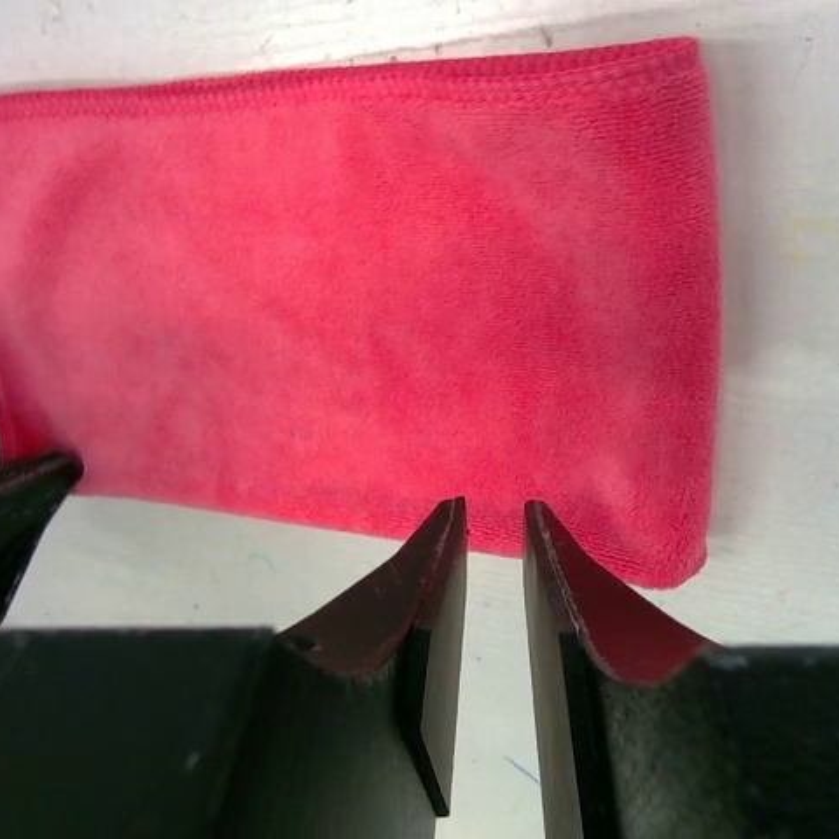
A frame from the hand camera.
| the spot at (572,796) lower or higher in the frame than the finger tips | Lower |
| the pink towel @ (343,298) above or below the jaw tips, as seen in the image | Above |
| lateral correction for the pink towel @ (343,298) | Left |
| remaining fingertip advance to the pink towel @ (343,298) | 86 mm |
